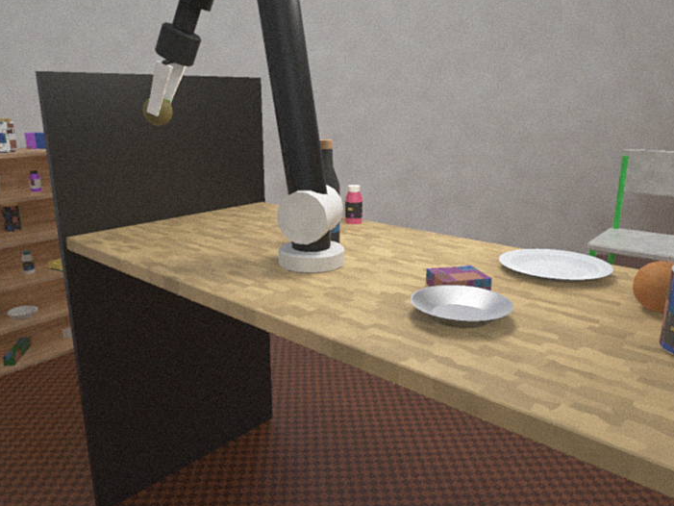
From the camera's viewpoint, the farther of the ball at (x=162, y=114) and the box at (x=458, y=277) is the ball.
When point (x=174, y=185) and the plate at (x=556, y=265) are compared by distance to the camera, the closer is the plate at (x=556, y=265).
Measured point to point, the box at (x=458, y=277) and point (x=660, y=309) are 29.1 centimetres apart.
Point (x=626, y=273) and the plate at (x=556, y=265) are 11.9 centimetres apart.
